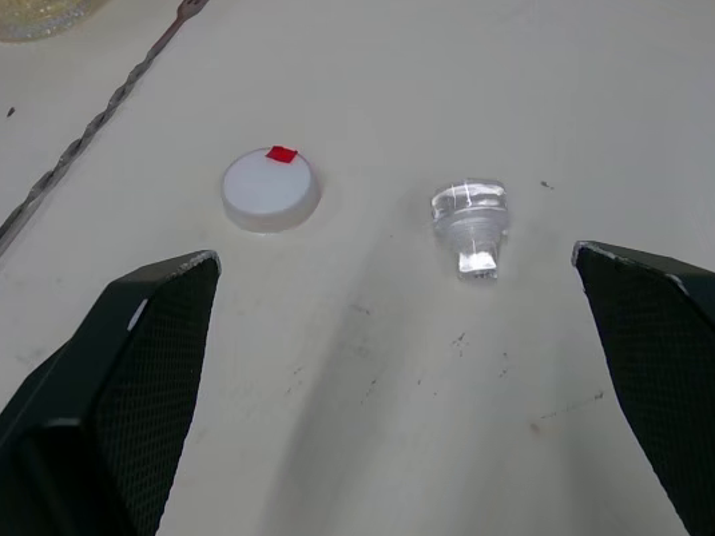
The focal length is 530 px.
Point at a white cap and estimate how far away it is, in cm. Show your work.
Pixel: (270, 187)
Endpoints: (224, 205), (314, 175)
Span in pixels = √((314 − 224)² + (205 − 175)²) = 95 px
Physical span ≈ 3.7 cm
Depth = focal length × physical span / span in pixels = 530 × 3.7 / 95 = 20.6 cm
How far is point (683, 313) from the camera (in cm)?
7.1
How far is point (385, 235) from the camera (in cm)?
20.1
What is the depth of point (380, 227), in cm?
20.4
